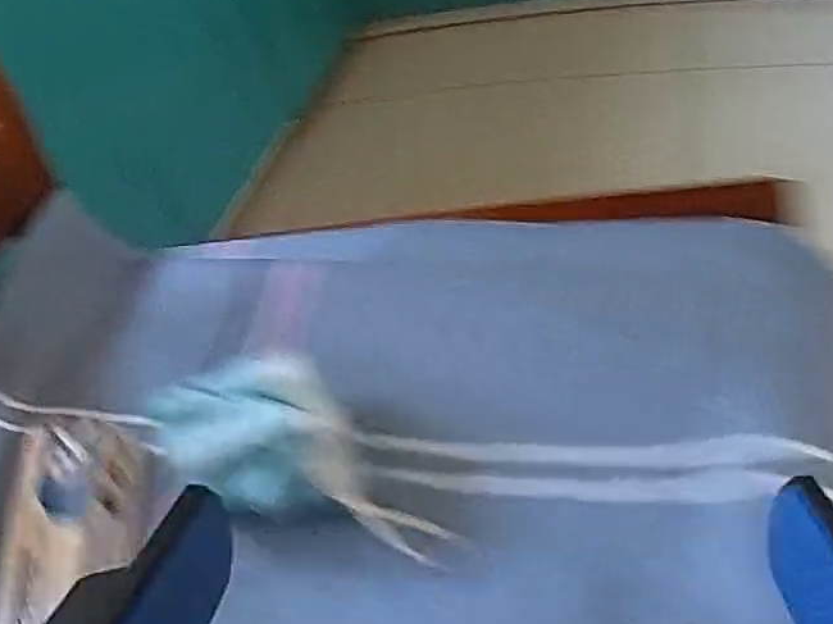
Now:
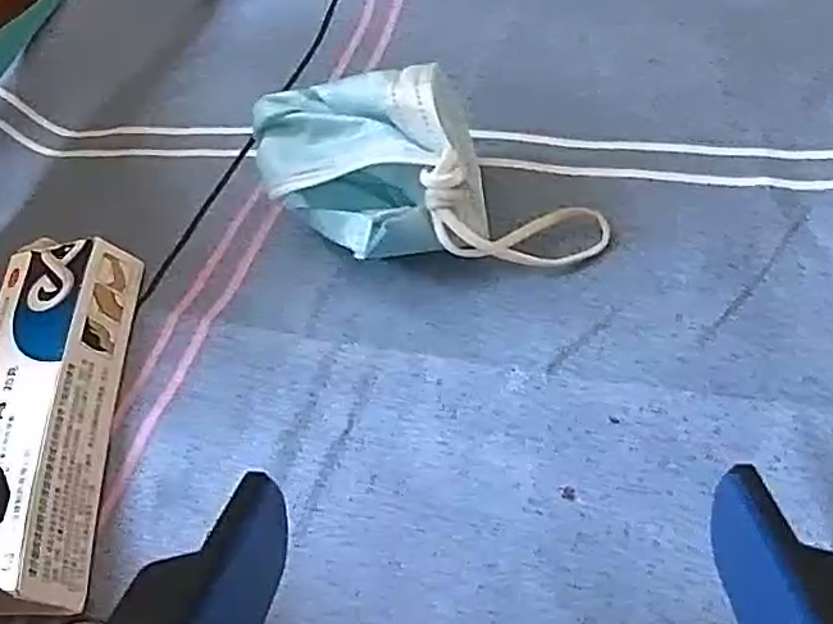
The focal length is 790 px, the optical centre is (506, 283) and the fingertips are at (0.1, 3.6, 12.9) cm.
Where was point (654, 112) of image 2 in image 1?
[533, 409]
